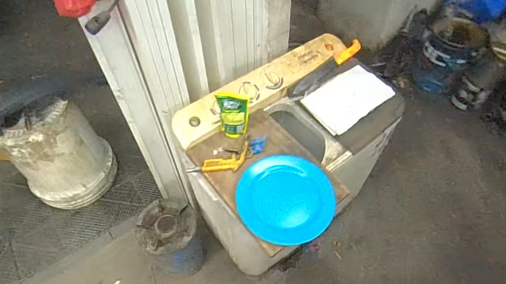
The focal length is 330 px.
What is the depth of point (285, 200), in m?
0.84
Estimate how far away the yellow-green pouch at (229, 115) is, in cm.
93.3
